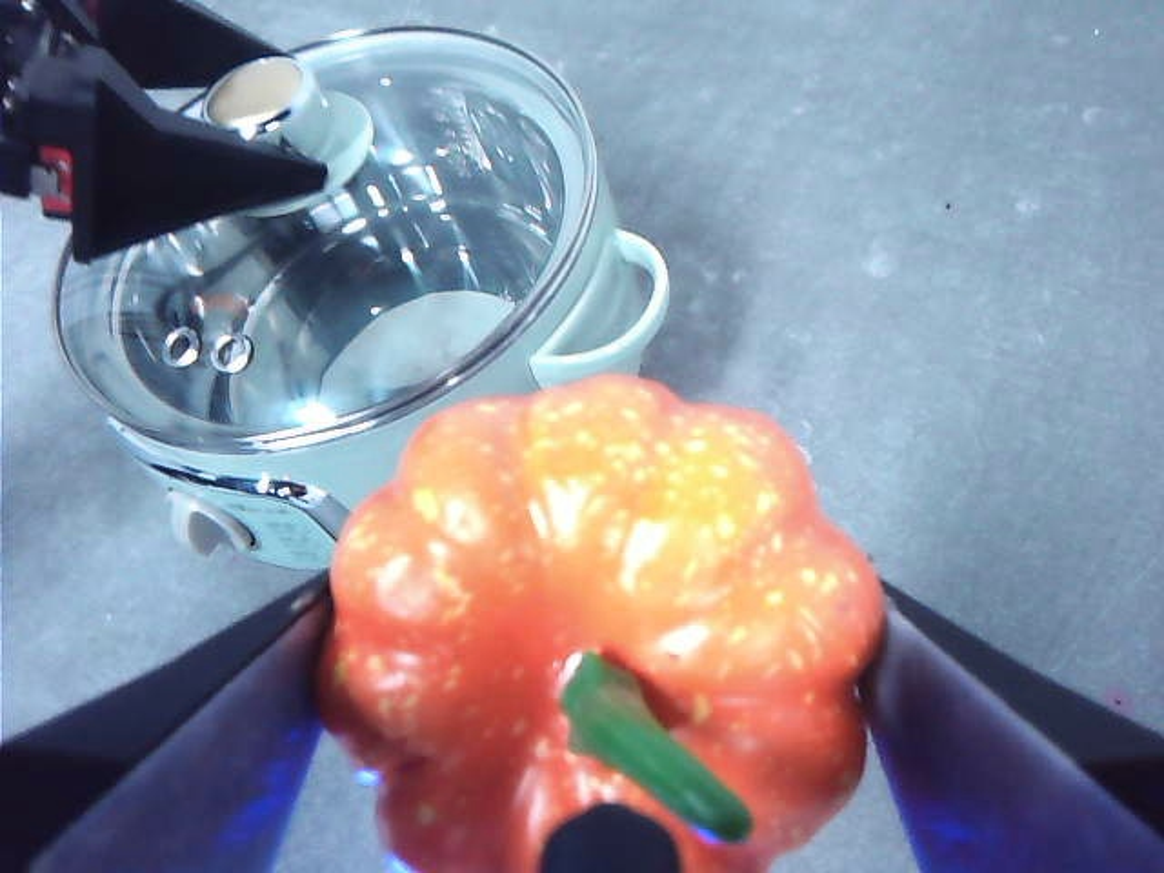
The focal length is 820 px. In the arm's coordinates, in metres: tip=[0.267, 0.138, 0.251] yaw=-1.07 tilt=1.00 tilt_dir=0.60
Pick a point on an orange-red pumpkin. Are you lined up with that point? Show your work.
Orange-red pumpkin: pixel (610, 602)
Where the gripper would land if lowered straight down: (595, 592)
Gap right in the image: about 0.007 m
Gap up in the image: about -0.017 m
Image right, in the arm's axes = (cos(yaw), sin(yaw)) = (cos(-1.07), sin(-1.07)) = (0.480, -0.877)
Image up, in the arm's axes = (-sin(yaw), cos(yaw)) = (0.877, 0.480)
Move = gap right * image right + gap up * image up = 0.007 * (0.480, -0.877) + (-0.017) * (0.877, 0.480) = (-0.012, -0.014) m
New position = tip + move = (0.267, 0.138) + (-0.012, -0.014) = (0.255, 0.124) m
Length of the move = sqrt((-0.012)^2 + (-0.014)^2) = 0.018 m
Lined up (within 0.02 m)? 0.018 < 0.02, so yes
